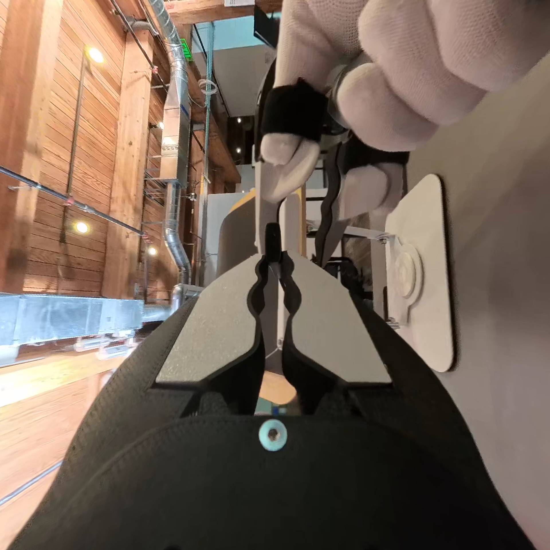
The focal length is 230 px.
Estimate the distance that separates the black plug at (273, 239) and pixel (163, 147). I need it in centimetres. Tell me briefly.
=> I get 411.6 centimeters.
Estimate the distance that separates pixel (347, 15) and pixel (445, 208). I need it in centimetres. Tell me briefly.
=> I get 22.0 centimeters.
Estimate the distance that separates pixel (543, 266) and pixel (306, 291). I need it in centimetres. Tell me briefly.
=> I get 16.9 centimeters.
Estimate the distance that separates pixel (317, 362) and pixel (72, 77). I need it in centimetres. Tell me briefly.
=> I get 414.4 centimeters.
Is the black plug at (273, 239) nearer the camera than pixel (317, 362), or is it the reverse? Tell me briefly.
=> Looks like pixel (317, 362).
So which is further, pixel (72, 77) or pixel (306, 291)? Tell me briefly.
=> The farther one is pixel (72, 77).
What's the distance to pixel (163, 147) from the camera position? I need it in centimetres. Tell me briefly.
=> 340.8 centimeters.
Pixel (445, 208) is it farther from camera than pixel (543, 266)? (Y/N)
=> Y
